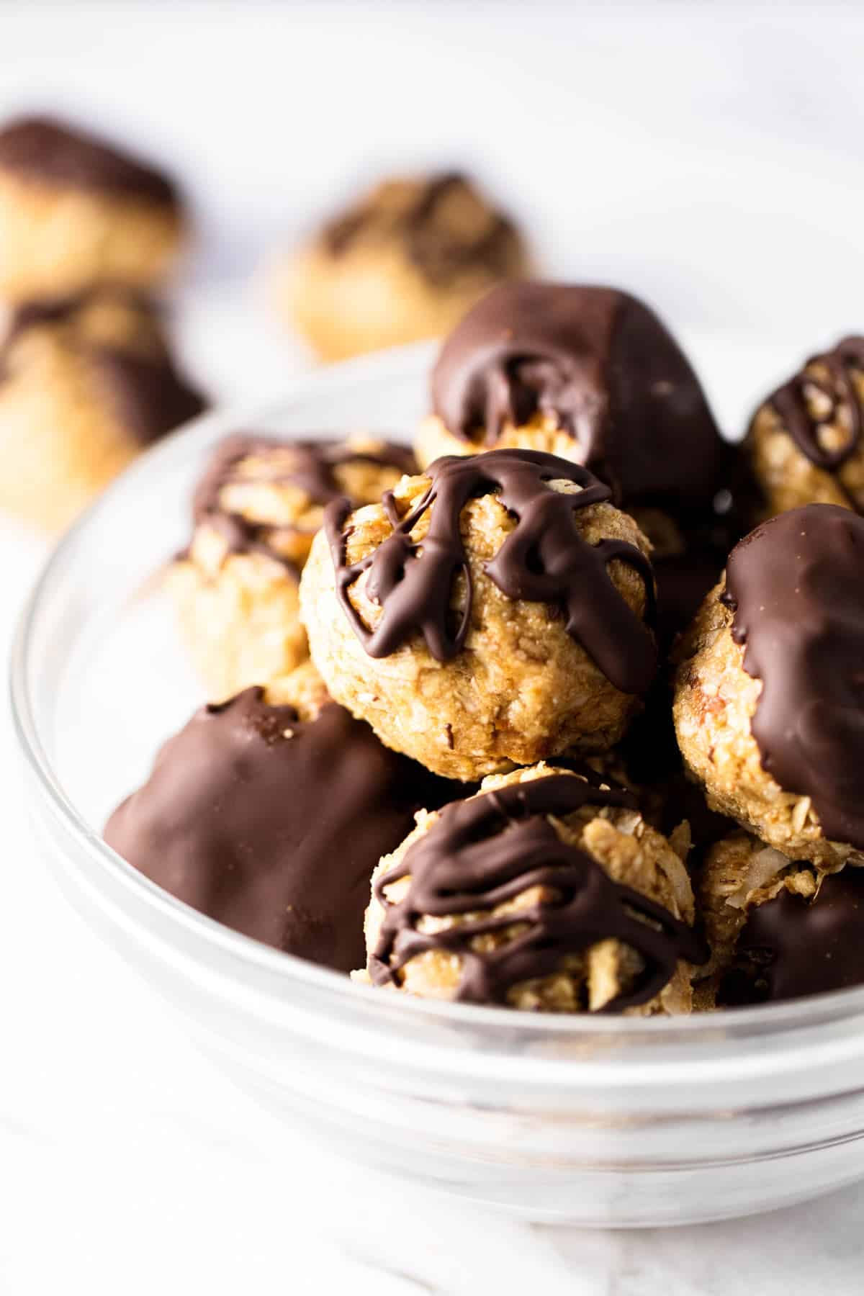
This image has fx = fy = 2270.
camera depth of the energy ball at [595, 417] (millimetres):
249
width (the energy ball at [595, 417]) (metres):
0.04
